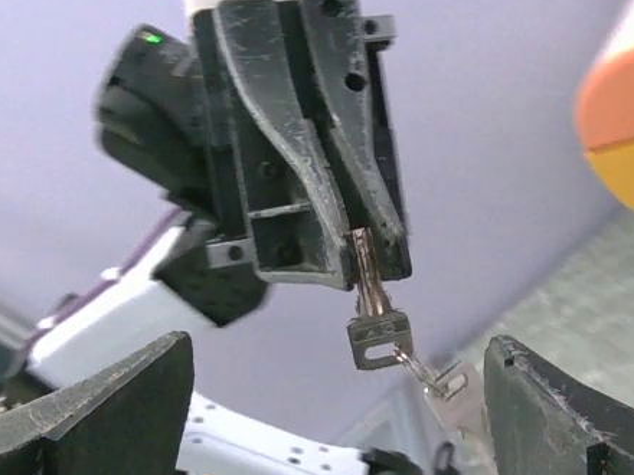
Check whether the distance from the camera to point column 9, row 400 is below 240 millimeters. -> No.
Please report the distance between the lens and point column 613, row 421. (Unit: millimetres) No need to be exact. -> 84
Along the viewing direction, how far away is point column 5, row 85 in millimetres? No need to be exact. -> 702
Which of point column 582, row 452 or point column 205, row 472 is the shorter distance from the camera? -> point column 582, row 452
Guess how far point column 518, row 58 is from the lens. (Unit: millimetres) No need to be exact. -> 697
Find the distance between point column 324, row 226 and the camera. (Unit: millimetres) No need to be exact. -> 180
